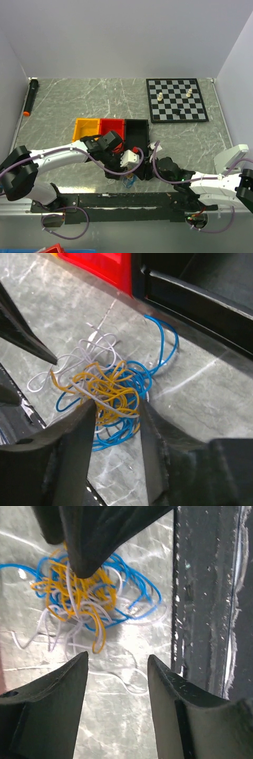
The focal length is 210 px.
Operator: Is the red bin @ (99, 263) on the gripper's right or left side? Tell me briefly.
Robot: left
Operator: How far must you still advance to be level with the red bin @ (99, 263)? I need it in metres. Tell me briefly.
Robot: It's 0.111 m.
